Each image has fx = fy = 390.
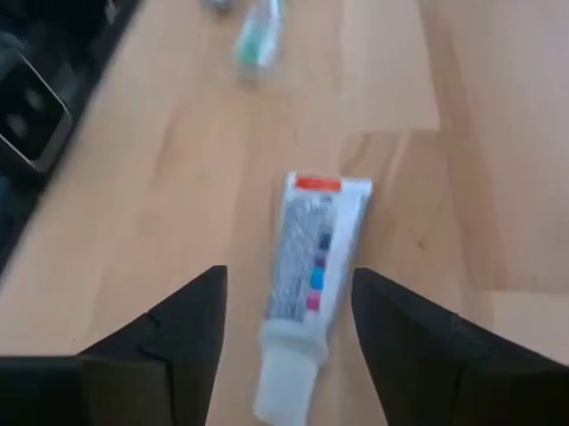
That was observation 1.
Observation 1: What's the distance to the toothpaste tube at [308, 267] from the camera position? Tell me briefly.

Estimated at 131 millimeters.

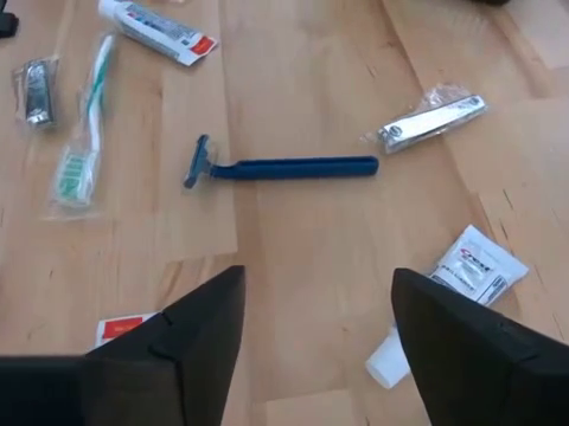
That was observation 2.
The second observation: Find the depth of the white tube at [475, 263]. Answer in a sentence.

That's 193 millimeters.

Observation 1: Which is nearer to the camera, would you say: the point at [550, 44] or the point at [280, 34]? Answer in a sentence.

The point at [550, 44] is closest.

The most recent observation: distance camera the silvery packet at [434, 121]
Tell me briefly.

About 239 millimeters.

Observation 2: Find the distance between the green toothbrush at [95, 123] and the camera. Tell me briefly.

264 millimeters.

